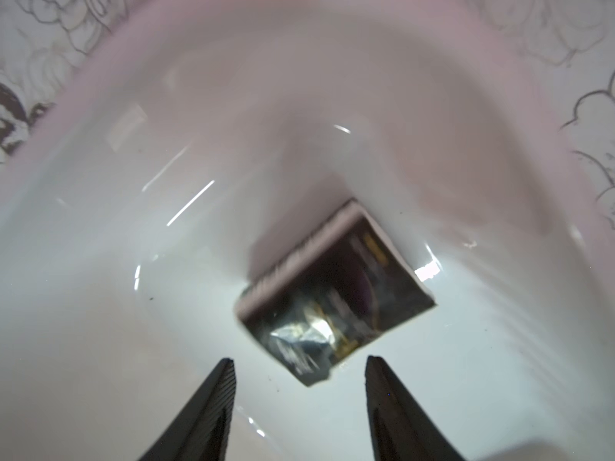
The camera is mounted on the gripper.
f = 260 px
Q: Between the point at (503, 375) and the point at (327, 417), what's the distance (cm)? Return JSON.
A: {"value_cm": 9.1}
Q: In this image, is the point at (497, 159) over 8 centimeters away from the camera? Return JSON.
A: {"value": true}
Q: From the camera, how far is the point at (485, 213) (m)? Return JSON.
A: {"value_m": 0.108}
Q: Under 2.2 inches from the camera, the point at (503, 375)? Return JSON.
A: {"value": false}
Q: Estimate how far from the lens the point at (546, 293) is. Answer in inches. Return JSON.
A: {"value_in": 4.6}
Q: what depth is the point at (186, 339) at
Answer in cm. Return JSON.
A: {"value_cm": 13.6}
